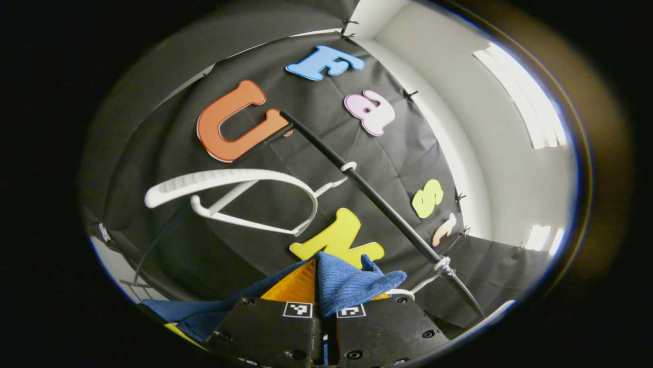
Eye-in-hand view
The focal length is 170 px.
**The black rail seen at column 382, row 202 — depth in m?**
0.204

**How far away from the viewer does the spot at pixel column 419, row 296 sit in m?**
0.594

**For this image, determine the depth of the blue garment seen at column 352, row 286. I need it in m.**
0.082

**Taking depth into account, what's the distance between the black rail seen at column 382, row 202 and the spot at pixel column 416, row 157 in m?**
0.586

**Please report the distance between the lens and the spot at pixel column 344, row 201. I need it in m.**
0.535

**Camera-to-spot at pixel column 416, row 157 range in m?**
0.650

**What depth would a depth sensor at the camera report for the spot at pixel column 369, row 216 in m?**
0.564

